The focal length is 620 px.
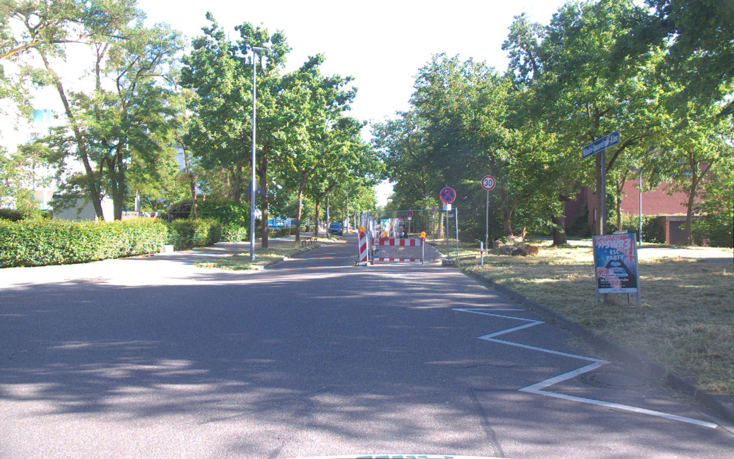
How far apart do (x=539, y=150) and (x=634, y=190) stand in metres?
26.5

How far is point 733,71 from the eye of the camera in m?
11.3

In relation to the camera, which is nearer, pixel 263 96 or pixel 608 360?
pixel 608 360

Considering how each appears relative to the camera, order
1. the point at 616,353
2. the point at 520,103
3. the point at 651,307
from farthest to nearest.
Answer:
the point at 520,103, the point at 651,307, the point at 616,353

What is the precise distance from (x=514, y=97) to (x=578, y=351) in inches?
1013

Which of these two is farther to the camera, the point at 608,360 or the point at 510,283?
the point at 510,283

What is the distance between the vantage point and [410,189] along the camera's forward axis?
75.3 m

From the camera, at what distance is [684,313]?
29.7 ft

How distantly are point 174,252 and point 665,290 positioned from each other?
25.1 metres

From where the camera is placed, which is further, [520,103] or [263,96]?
[263,96]

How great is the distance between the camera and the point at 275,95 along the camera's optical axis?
32852mm

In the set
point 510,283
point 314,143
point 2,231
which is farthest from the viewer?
point 314,143

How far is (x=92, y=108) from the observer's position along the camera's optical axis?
3240cm

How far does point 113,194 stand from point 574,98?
95.7 feet

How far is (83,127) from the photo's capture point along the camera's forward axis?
1275 inches

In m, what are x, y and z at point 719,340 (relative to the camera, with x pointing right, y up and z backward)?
(4.01, -1.26, -7.14)

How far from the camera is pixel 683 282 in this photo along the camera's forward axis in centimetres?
1328

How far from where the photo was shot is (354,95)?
32.5 m

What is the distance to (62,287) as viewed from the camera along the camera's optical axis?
668 inches

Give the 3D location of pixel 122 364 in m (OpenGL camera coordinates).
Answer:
(-2.90, -1.53, -7.15)

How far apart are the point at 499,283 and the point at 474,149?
1562cm

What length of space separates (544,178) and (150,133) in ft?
85.8

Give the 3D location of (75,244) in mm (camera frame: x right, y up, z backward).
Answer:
(-10908, -666, -22633)
